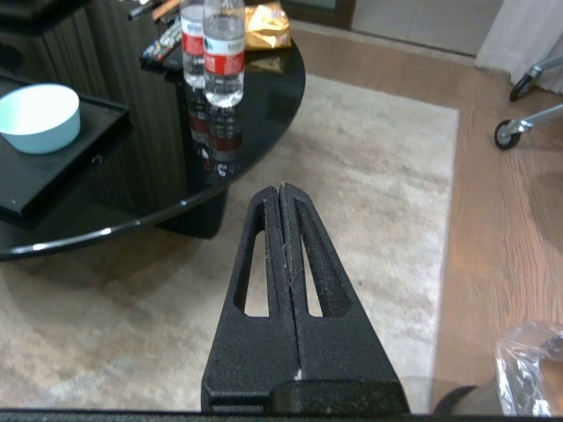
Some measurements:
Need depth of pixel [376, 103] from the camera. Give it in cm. 151.8 centimetres
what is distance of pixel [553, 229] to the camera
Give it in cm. 115.7 centimetres
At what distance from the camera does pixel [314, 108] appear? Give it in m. 1.458 metres
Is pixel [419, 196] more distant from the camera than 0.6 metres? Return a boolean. true
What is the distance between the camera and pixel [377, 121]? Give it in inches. 56.3 inches
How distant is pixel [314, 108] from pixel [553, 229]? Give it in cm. 85.6 centimetres
